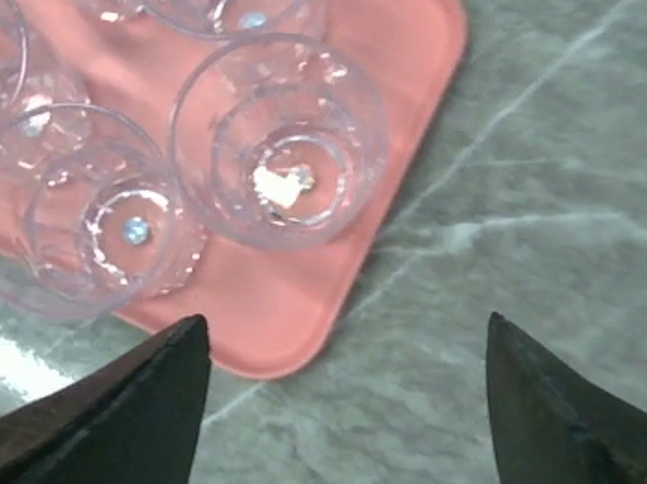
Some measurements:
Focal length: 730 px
The distance from the fingertips to the tray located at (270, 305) is 0.215 m.
